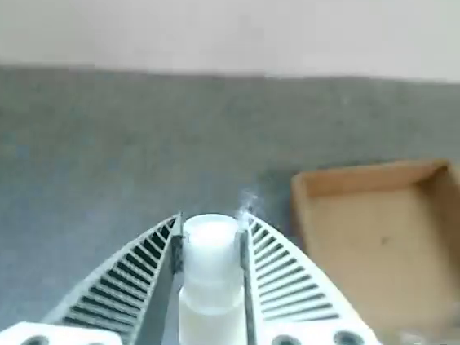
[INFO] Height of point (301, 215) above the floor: 4 centimeters.
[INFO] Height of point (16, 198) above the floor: 0 centimeters.
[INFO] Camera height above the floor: 35 centimeters.
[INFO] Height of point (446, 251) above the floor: 0 centimeters.
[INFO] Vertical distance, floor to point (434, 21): 8 centimeters.
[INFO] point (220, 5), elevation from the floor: 9 centimeters.
